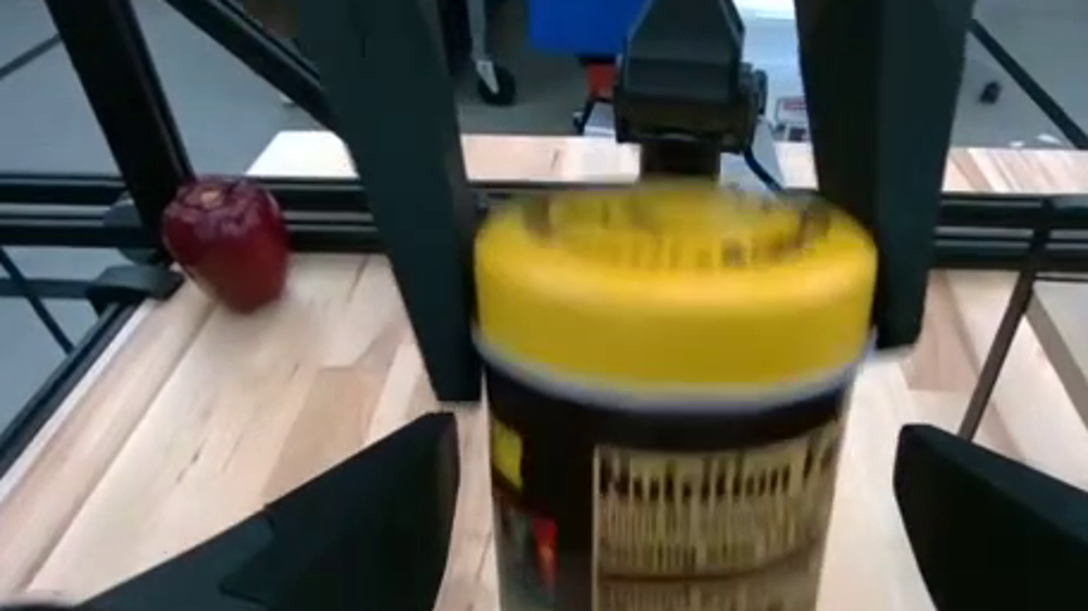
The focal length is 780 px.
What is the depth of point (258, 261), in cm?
48.7
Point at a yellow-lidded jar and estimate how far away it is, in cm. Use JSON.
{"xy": [678, 292], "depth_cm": 7.7}
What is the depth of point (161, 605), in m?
0.057
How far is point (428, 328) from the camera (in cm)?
9.4
